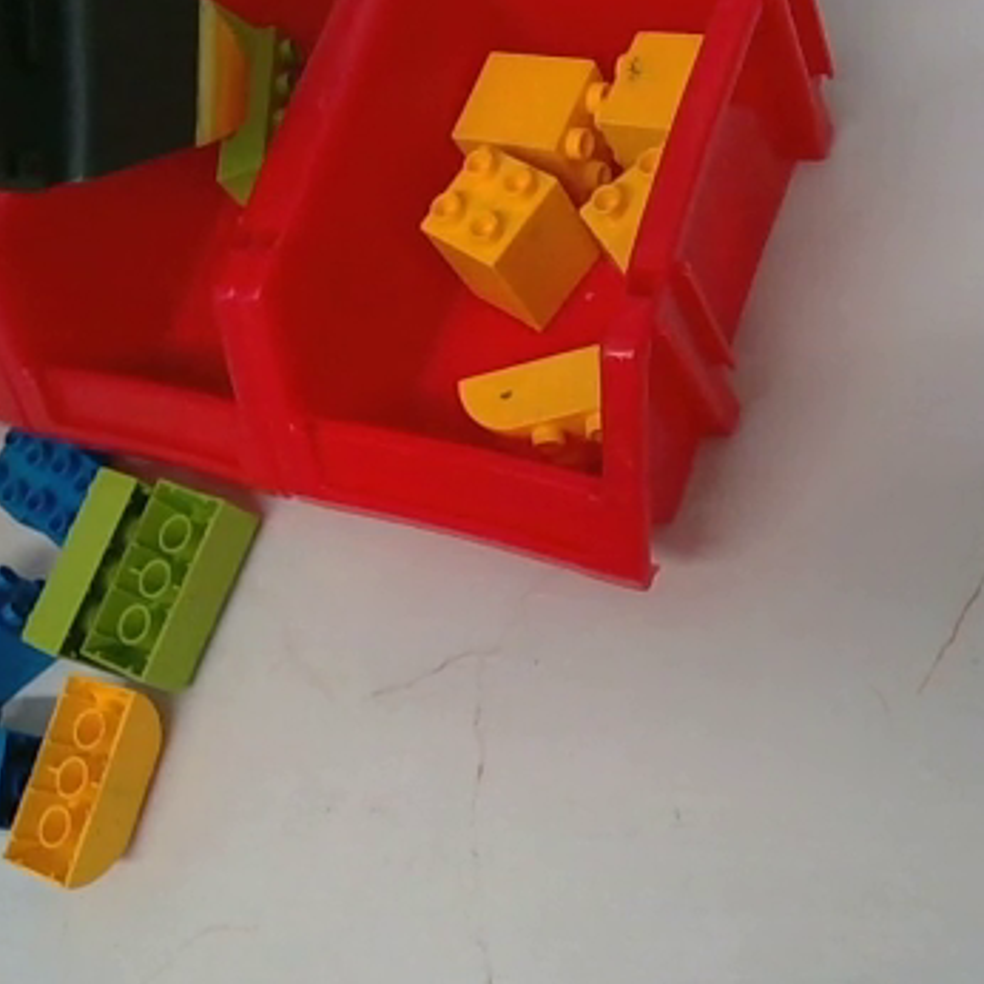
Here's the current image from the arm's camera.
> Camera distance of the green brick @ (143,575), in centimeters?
36.4
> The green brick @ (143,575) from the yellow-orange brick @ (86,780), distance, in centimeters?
6.7
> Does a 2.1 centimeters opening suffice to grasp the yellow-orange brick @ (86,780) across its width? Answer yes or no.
no
